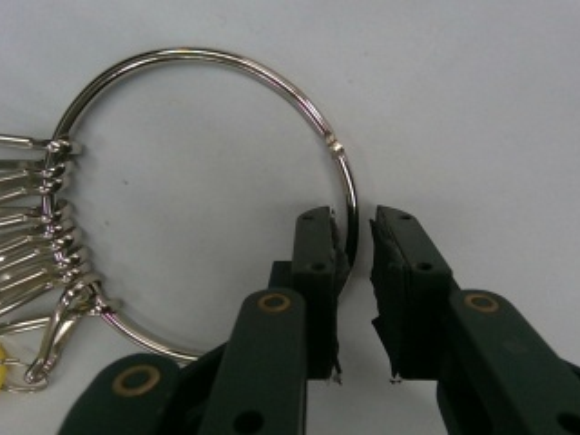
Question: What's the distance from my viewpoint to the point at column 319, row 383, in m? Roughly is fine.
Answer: About 0.12 metres

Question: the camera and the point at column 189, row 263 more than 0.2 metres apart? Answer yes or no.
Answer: No

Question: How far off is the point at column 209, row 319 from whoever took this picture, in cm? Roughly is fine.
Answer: About 12 centimetres

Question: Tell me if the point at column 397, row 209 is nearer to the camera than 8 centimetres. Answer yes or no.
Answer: No

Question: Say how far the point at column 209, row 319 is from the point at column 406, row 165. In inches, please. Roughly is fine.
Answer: About 3 inches

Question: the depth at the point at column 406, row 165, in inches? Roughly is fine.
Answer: About 4 inches

